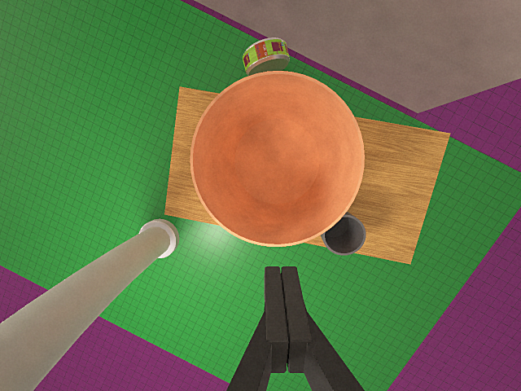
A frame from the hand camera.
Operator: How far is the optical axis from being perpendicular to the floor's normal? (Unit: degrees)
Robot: 80°
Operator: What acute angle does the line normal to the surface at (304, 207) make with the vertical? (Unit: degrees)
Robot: 76°
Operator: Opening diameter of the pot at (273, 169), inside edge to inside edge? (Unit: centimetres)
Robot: 23 cm
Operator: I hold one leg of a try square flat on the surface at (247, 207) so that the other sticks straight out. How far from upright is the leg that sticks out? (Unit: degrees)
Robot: 76°
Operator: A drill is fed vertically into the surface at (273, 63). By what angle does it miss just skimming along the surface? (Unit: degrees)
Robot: 0°
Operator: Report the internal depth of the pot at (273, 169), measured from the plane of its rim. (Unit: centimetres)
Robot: 18 cm
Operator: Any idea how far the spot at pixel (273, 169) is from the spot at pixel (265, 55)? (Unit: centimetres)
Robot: 21 cm
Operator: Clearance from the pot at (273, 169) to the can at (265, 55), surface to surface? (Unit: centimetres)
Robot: 6 cm
